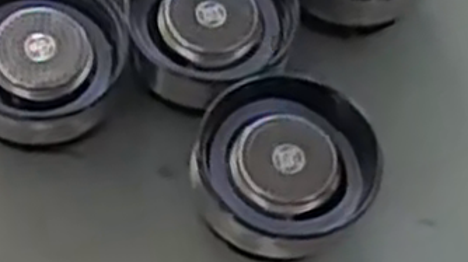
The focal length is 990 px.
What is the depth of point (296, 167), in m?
0.365
